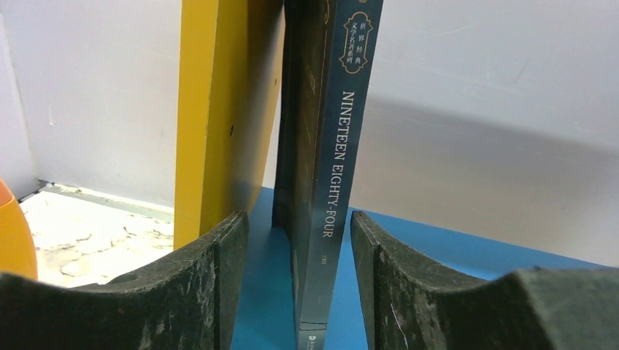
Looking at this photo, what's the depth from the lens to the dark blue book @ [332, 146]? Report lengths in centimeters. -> approx. 11.9 cm
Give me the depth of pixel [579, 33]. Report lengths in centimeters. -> approx. 35.0 cm
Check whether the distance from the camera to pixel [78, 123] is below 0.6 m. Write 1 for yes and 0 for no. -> 1
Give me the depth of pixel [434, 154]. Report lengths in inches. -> approx. 17.0 in
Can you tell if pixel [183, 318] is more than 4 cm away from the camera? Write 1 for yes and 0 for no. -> 1
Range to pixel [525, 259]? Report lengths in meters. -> approx. 0.349 m
